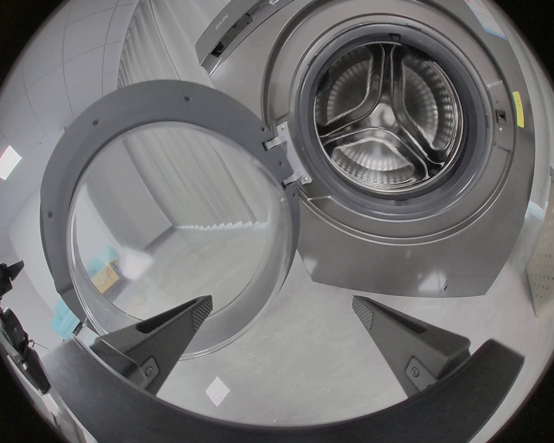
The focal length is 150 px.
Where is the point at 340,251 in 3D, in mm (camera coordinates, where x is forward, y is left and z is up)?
(368, -162, -77)

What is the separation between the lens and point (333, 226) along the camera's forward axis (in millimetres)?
328

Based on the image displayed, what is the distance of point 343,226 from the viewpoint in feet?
1.040

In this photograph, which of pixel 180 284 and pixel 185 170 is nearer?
pixel 180 284

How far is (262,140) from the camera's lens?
0.755 ft

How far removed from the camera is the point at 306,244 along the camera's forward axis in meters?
0.426

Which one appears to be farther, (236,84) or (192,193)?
(192,193)

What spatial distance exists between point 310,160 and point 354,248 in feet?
0.748

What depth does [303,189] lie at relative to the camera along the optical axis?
32.0 cm

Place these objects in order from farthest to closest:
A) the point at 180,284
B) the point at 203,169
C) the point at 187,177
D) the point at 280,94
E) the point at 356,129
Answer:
the point at 187,177, the point at 203,169, the point at 180,284, the point at 356,129, the point at 280,94

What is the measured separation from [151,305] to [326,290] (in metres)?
1.314

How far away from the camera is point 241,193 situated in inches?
42.32

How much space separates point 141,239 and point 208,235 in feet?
5.737

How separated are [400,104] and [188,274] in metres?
1.523

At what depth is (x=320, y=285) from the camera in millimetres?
549

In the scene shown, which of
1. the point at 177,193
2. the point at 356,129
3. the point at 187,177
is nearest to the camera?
the point at 356,129

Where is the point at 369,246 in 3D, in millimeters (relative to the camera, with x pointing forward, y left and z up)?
(312, -209, -58)

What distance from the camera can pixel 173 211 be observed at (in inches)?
88.76

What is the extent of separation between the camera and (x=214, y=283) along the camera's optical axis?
85.6 cm

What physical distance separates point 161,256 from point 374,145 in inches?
97.77

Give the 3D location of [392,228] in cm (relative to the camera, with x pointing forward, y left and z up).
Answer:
(25.3, -22.4, -1.3)

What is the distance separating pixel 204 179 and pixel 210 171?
0.155 m

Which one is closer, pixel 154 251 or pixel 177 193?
pixel 177 193
